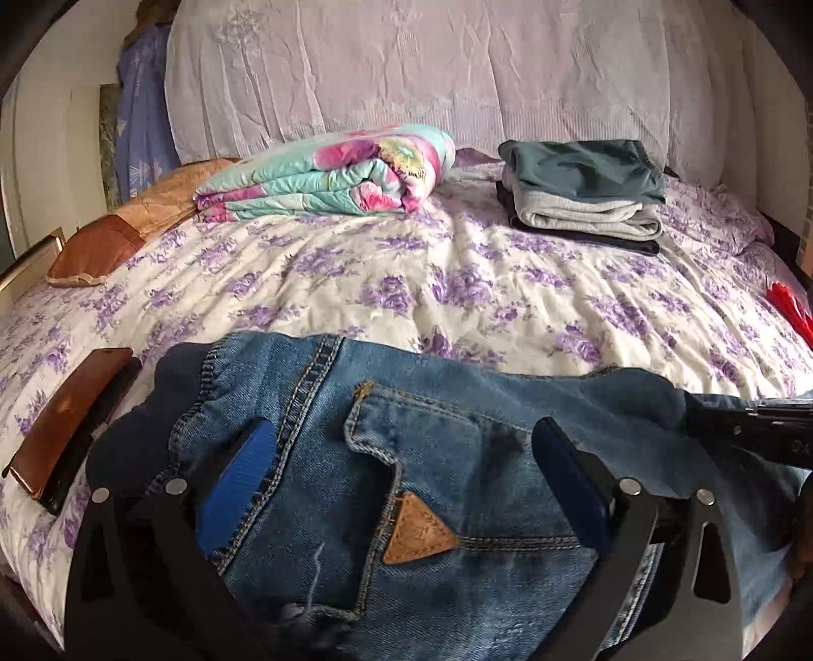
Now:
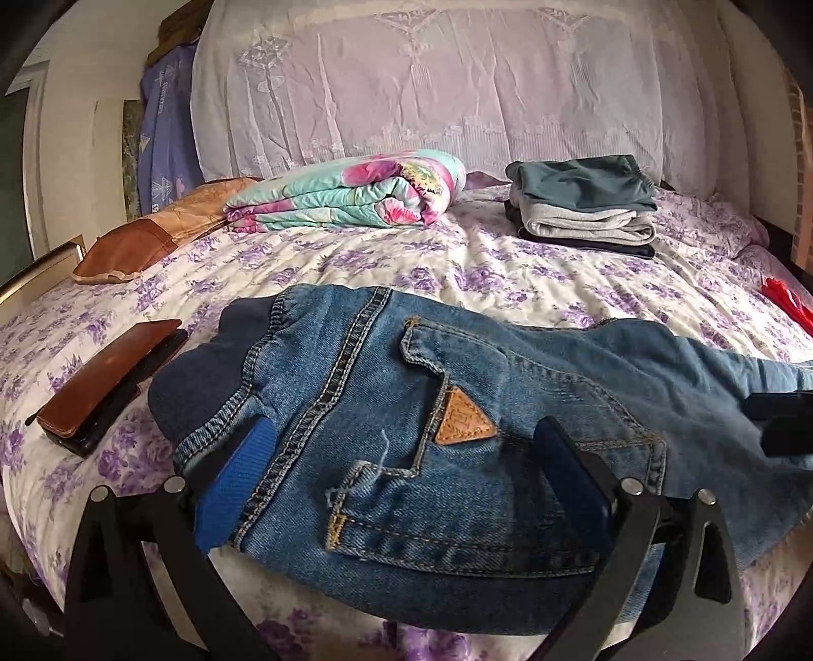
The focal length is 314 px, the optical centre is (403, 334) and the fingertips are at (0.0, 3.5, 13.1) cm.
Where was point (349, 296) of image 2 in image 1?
[289, 355]
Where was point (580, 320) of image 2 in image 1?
[578, 347]
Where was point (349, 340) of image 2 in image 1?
[287, 421]
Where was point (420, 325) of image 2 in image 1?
[372, 395]
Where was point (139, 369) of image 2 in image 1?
[93, 415]
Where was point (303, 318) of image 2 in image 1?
[234, 389]
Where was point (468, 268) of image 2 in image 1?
[451, 271]
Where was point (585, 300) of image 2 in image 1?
[585, 318]
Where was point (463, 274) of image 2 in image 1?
[444, 280]
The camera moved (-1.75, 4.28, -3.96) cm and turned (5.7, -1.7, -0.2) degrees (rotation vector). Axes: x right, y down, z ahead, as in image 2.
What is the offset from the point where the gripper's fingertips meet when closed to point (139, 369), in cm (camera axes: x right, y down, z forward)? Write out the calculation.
In image 1: (93, 415)
Lens distortion: too large to triangulate
Depth ≈ 16.8 cm
Right of the camera ≈ -19.3 cm
Down from the camera ≈ 2.6 cm
From the fingertips = (right, down, depth) - fingertips = (-19.3, 2.6, 16.8) - (0.0, 3.5, 13.1) = (-19.3, -0.9, 3.7) cm
Between the fingers? no
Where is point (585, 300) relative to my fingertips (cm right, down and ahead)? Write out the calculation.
In image 1: (585, 318)
Lens distortion: large, but it has little effect on this depth
Corrected for the turn = (585, 318) rotated by (-5.7, 1.7, 0.2) degrees = (598, 350)
Disparity in y = 350 - 300 = 50 px
Pixels from centre = 350 - 334 = 16 px
Depth = (focal length · move down - pixels from centre · move ahead) / disparity = (314 · 4.28 - 16 · (-3.96)) / 50 = (1343.92 - (-63.36)) / 50 = 1407.28 / 50 = 28.1 cm
Right of the camera ≈ 18.6 cm
Down from the camera ≈ -3.4 cm
From the fingertips = (right, down, depth) - fingertips = (18.6, -3.4, 28.1) - (0.0, 3.5, 13.1) = (18.6, -6.9, 15.0) cm
Between the fingers? no
